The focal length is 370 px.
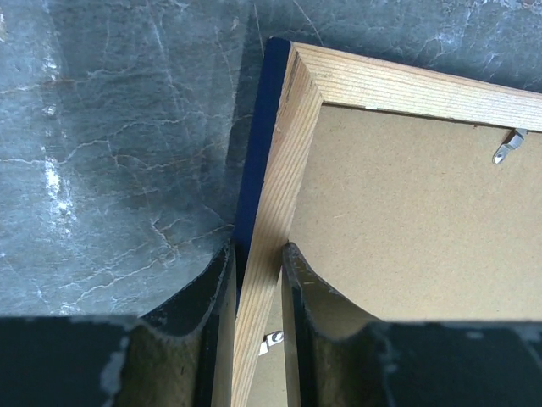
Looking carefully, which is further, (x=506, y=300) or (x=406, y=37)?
(x=506, y=300)

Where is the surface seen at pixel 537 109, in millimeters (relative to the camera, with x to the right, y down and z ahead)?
(117, -41, 161)

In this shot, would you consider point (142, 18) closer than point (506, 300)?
Yes

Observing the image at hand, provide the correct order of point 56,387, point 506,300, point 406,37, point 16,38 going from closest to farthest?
point 56,387
point 16,38
point 406,37
point 506,300

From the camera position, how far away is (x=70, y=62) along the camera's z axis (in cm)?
10.3

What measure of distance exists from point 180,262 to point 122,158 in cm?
4.9

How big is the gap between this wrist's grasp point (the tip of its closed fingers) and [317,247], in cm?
2.7

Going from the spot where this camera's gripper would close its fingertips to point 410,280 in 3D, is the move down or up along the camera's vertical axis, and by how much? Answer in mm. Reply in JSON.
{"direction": "down", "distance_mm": 22}

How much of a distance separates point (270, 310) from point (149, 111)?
7.5 centimetres

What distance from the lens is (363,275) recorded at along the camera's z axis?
181 millimetres

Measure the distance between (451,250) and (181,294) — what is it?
0.16m

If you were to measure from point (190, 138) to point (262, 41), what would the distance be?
4.0cm

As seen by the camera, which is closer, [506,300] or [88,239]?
[88,239]

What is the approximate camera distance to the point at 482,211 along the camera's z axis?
0.19 meters

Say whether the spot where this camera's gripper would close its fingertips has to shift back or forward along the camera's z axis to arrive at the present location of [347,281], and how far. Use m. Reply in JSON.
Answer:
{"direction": "forward", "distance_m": 0.030}

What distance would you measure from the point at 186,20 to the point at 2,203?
81 millimetres

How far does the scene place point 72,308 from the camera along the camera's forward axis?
0.14 meters

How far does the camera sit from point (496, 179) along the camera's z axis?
7.36 inches

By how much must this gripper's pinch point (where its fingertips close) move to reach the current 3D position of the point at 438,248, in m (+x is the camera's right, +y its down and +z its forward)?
(0.093, 0.005, 0.045)

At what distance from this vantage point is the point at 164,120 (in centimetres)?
12.0

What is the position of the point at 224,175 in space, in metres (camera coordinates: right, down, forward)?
(-0.017, -0.010, 0.138)

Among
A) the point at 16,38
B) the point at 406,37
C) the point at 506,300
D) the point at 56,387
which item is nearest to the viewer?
the point at 56,387

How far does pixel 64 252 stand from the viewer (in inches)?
5.03

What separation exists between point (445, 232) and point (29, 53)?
18.9 cm

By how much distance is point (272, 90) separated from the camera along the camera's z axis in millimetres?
116

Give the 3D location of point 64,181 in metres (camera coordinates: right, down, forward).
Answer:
(-0.067, -0.007, 0.117)

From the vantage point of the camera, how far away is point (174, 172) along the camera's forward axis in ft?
0.42
